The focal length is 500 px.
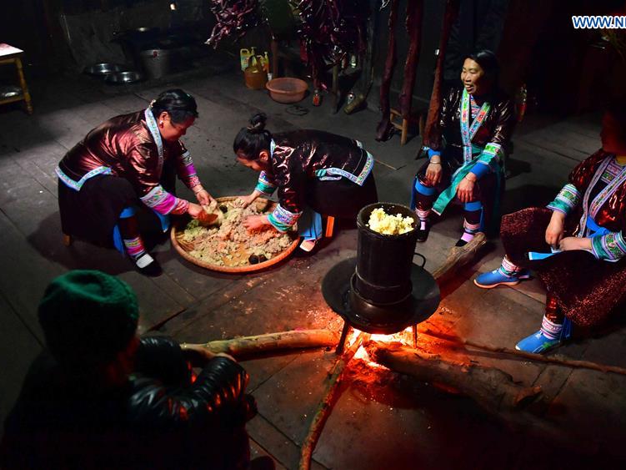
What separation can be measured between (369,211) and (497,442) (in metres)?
1.70

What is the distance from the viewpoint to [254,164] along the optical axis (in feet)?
14.3

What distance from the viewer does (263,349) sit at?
3.65 m

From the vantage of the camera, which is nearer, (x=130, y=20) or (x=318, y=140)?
(x=318, y=140)

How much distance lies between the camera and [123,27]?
10.1m

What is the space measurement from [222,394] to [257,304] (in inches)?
84.2

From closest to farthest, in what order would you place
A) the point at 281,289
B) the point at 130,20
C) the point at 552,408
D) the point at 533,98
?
the point at 552,408, the point at 281,289, the point at 533,98, the point at 130,20

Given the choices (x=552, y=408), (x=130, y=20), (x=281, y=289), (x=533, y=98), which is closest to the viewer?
(x=552, y=408)

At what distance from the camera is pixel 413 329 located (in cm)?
373

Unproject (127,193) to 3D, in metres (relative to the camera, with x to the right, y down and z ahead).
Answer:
(-1.59, -0.36, 4.33)

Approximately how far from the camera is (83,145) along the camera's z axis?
4460 millimetres

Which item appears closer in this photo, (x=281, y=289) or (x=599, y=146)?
(x=281, y=289)

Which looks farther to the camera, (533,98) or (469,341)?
(533,98)

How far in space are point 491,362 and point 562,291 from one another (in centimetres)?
75

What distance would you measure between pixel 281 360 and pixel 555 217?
2.36 m

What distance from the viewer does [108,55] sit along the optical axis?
10.1 meters

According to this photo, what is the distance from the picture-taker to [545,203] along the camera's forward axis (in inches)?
227

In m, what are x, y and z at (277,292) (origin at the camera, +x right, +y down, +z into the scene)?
(-0.32, 0.51, 4.41)

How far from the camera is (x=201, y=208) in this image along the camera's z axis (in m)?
4.67

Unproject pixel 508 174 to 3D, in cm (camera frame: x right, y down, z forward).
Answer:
(254, -79, 637)

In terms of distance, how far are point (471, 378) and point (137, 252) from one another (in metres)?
3.10

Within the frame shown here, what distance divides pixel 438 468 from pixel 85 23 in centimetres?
1007

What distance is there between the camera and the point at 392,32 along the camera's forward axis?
4.50 meters
